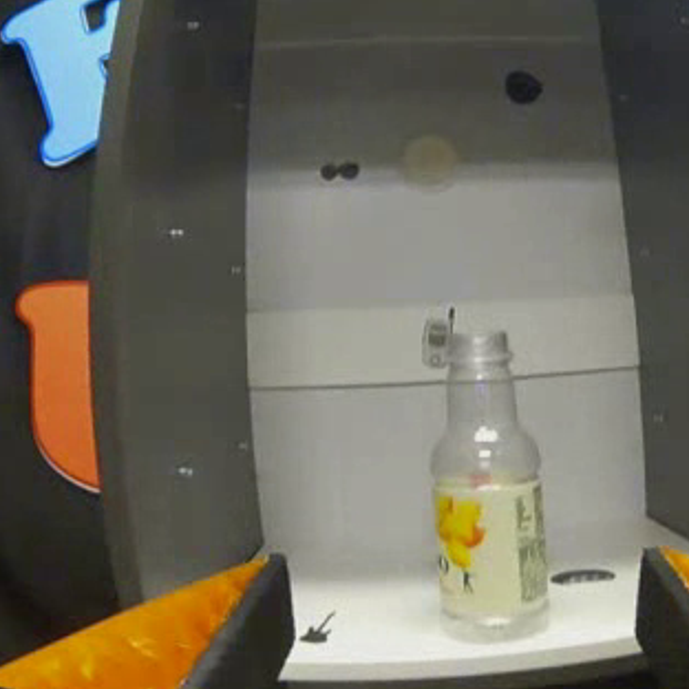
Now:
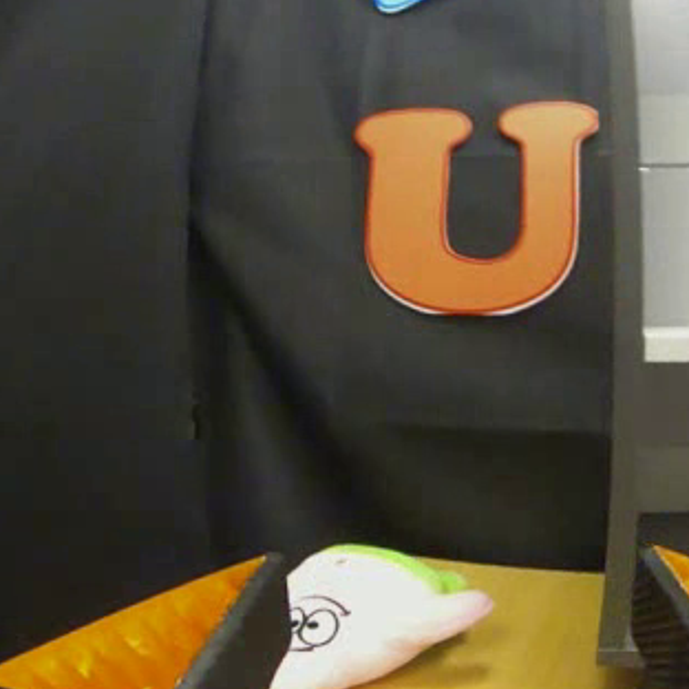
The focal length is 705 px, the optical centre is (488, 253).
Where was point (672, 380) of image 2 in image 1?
hidden
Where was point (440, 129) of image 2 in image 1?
[84, 306]
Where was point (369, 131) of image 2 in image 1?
[29, 304]
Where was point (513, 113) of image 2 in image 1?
hidden
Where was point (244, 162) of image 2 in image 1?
out of view
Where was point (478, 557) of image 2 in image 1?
out of view
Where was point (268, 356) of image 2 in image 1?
out of view
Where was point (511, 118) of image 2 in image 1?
hidden
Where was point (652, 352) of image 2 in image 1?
hidden
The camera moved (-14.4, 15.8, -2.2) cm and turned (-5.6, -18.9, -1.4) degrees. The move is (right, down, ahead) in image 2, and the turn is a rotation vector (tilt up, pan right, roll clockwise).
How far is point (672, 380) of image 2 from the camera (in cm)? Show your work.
Same point in image 1: hidden, so can't triangulate
Estimated depth ≈ 59.5 cm
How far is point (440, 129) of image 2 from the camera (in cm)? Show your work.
Same point in image 1: (84, 306)
Lens distortion: too large to triangulate
Estimated depth ≈ 88.4 cm
